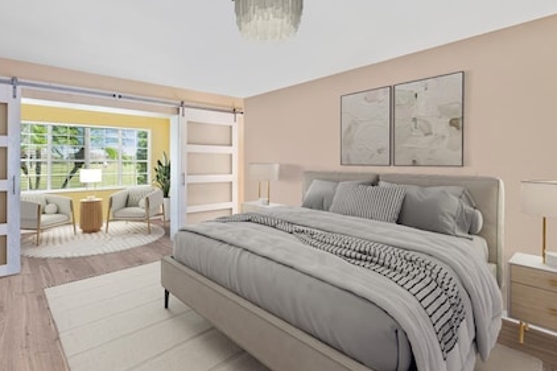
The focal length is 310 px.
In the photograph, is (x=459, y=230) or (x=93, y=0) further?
(x=459, y=230)

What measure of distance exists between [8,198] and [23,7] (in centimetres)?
214

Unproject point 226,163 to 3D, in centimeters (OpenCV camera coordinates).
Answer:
(-97, -42, 557)

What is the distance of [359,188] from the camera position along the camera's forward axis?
10.6 feet

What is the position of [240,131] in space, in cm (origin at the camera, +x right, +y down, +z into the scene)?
(-72, -101, 565)

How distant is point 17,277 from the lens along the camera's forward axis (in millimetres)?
3175

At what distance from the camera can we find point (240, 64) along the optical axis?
3.54 meters

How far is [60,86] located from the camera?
350cm

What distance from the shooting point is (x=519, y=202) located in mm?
2779

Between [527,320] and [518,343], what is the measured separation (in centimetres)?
20

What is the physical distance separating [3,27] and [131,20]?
1.18 m

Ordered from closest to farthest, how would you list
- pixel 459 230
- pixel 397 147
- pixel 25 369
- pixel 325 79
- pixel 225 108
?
pixel 25 369 → pixel 459 230 → pixel 397 147 → pixel 325 79 → pixel 225 108

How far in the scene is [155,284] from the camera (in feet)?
10.3

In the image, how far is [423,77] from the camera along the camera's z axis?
3248 mm

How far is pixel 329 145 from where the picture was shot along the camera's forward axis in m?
4.12

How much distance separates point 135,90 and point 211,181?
75.9 inches

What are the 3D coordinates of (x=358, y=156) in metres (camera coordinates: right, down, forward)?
(0.91, -0.36, 3.79)

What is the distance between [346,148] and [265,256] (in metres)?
2.35

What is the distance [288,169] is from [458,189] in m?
2.27

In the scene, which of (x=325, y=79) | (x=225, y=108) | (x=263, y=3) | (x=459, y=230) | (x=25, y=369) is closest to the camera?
(x=263, y=3)

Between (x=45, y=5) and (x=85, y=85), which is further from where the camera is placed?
(x=85, y=85)

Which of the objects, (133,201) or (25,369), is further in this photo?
(133,201)

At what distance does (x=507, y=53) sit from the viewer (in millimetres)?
2770
